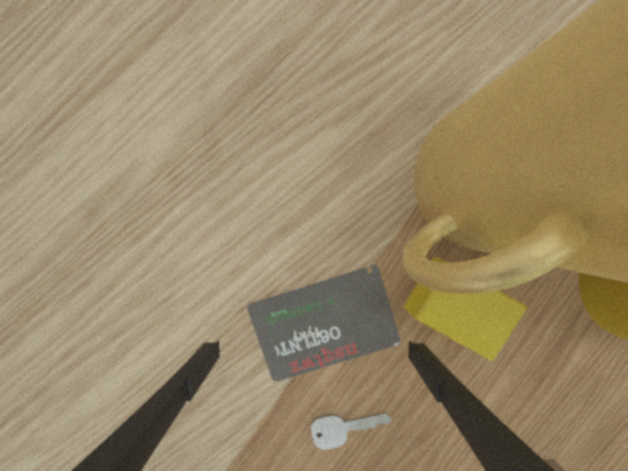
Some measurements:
1. Give me the in-plane correction for aiming the gripper at the mug seen at column 534, row 166.
right 6.1 centimeters; up 7.7 centimeters
2. For alignment with the surface at column 147, row 380, is a left correction of the hand required?
yes
3. Ignoring left-right and up-down, how far ahead of the fingers along the approach axis is the card?
~3.8 centimeters
4. Distance the end effector must still advance to draw even with the block?
~1.8 centimeters
5. Along the hand's own axes, what displacement gets it to the key?
right 1.6 centimeters; down 7.3 centimeters; forward 3.5 centimeters
